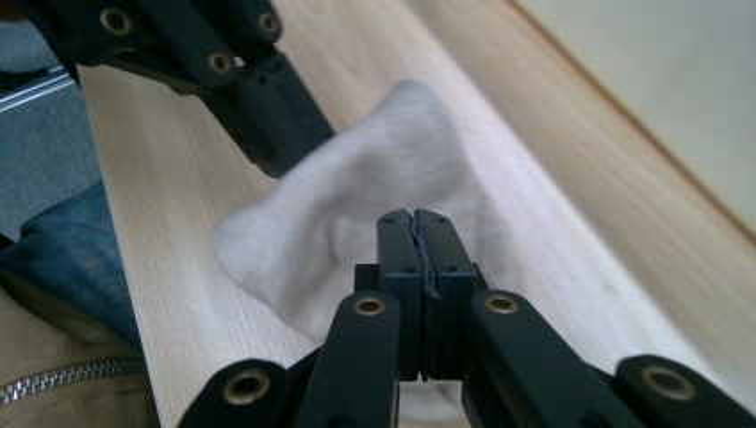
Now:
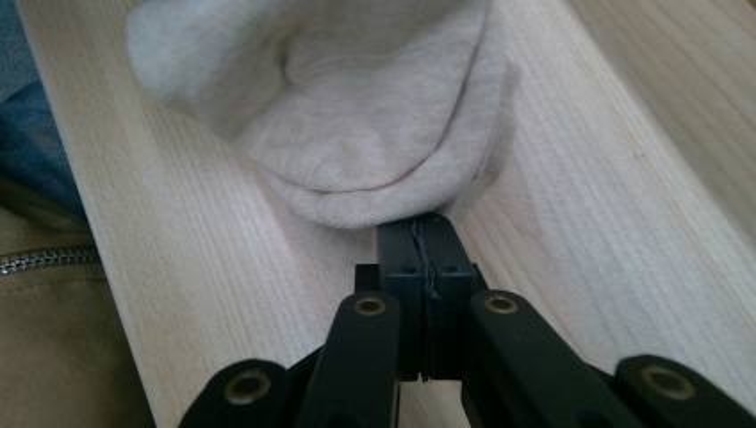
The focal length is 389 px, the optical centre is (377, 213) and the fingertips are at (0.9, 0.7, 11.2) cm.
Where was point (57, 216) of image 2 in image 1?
[90, 328]
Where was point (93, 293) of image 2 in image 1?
[119, 406]
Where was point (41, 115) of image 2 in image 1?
[81, 229]
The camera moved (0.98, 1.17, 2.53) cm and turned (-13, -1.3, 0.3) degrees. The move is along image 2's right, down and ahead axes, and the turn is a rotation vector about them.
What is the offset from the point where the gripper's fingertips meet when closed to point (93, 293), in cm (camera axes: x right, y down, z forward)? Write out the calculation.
Same point in image 1: (119, 406)
Lens distortion: small
Corrected for the turn = (119, 406) rotated by (13, 1.3, -0.3) degrees = (152, 305)
Parallax in x = 152 - 93 = 59 px
Pixels from centre = 152 - 377 = -225 px
Depth = (focal length · move right - pixels from centre · move ahead) / parallax = (389 · 0.98 - (-225) · 2.53) / 59 = (381.22 - (-569.25)) / 59 = 950.47 / 59 = 16.1 cm
Right of the camera = (x - centre x) · depth / focal length = (93 - 377) · 16.1 / 389 = -11.8 cm
Down from the camera = (y - centre y) · depth / focal length = (293 - 213) · 16.1 / 389 = 3.3 cm
From the fingertips = (right, down, depth) - fingertips = (-11.8, 3.3, 16.1) - (0.9, 0.7, 11.2) = (-12.7, 2.6, 4.9) cm
If I closed now, would that point be between the fingertips? no
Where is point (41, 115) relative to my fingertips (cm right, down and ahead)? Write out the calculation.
Same point in image 1: (81, 229)
Lens distortion: small
Corrected for the turn = (81, 229) rotated by (13, 1.3, -0.3) degrees = (90, 142)
Parallax in x = 90 - 41 = 49 px
Pixels from centre = 90 - 377 = -287 px
Depth = (focal length · move right - pixels from centre · move ahead) / parallax = (389 · 0.98 - (-287) · 2.53) / 49 = (381.22 - (-726.11)) / 49 = 1107.33 / 49 = 22.6 cm
Right of the camera ≈ -19.7 cm
Down from the camera ≈ -5.8 cm
From the fingertips = (right, down, depth) - fingertips = (-19.7, -5.8, 22.6) - (0.9, 0.7, 11.2) = (-20.6, -6.5, 11.4) cm
If I closed now, would that point be between the fingertips? no
